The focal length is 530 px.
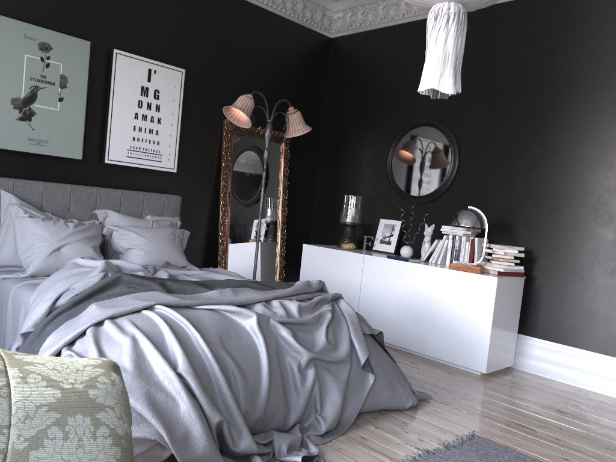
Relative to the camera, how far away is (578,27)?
15.6 feet

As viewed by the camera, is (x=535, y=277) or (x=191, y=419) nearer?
(x=191, y=419)

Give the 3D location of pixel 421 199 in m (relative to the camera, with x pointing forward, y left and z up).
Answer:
(5.81, -1.24, 0.46)

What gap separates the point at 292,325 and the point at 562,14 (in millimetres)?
3888

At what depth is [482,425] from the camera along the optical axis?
3.53m

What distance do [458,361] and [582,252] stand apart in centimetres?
144

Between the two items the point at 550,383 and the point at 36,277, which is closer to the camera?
the point at 36,277

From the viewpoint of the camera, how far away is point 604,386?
14.8ft

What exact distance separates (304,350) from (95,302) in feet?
3.93

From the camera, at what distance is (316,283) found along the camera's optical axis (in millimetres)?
3992

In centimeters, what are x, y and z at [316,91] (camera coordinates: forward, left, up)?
(683, -10, 192)

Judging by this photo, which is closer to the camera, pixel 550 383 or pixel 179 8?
pixel 550 383

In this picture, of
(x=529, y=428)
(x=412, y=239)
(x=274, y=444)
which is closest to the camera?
(x=274, y=444)

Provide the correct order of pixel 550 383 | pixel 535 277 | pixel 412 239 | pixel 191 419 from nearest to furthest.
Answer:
1. pixel 191 419
2. pixel 550 383
3. pixel 535 277
4. pixel 412 239

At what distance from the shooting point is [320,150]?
700cm

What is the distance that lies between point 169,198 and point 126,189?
0.42 metres

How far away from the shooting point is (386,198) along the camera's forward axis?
6.21 metres

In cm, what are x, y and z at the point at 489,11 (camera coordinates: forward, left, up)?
(537, -183, 232)

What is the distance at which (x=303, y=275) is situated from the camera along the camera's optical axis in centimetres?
622

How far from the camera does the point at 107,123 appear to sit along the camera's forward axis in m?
4.95

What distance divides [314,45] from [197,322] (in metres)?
4.86

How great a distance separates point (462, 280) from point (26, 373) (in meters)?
4.26

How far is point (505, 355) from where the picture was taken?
15.9 feet
